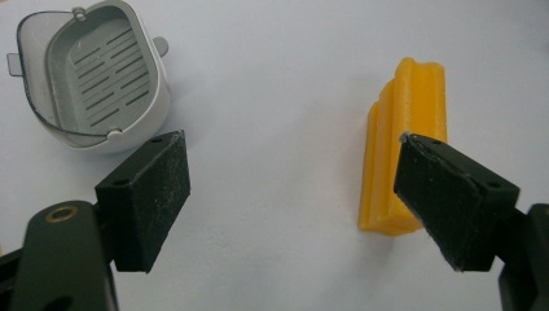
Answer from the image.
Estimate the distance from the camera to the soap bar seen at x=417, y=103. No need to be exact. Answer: 7 inches
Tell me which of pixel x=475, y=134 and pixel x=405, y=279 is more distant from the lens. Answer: pixel x=475, y=134
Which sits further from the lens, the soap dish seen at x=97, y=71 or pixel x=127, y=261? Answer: the soap dish seen at x=97, y=71
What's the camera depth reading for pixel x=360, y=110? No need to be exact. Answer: 10 inches
